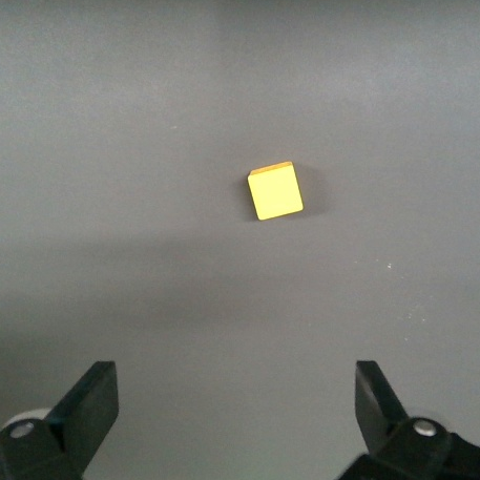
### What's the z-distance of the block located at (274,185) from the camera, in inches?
About 17.1 in.

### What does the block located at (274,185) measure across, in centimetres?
Looks like 4.9 cm.

